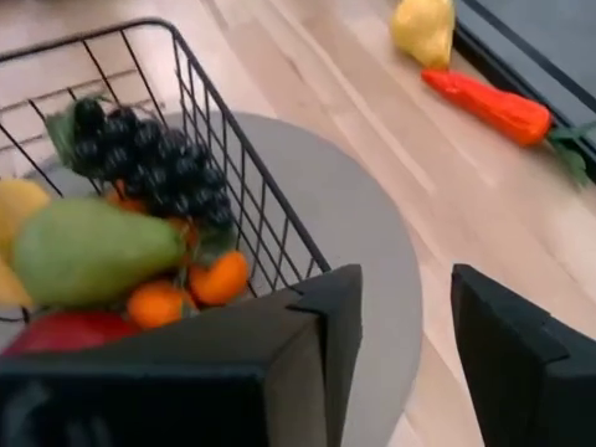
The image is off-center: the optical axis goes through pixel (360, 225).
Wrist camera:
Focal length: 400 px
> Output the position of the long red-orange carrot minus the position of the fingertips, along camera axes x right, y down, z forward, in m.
0.151, -0.137, 0.313
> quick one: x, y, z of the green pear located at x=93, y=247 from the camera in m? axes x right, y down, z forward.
-0.166, 0.015, 0.249
